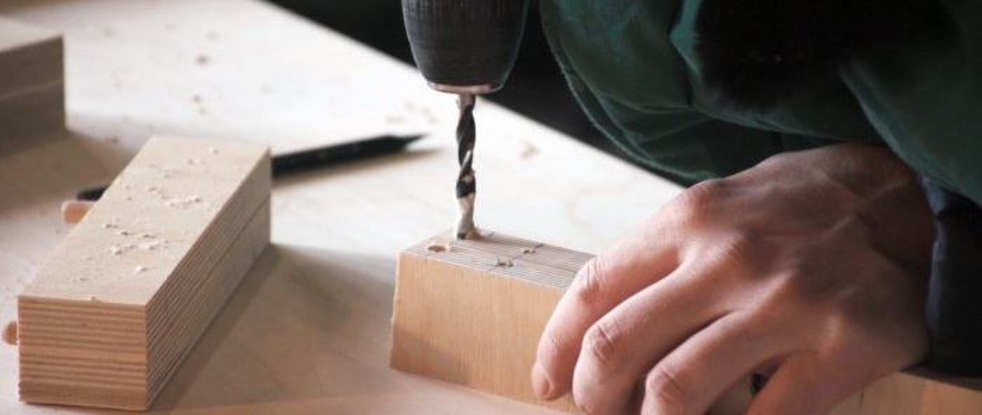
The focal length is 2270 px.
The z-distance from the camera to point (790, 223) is 95.1cm.
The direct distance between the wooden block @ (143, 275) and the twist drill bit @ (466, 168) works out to 15.7cm.
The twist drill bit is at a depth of 104.5cm.
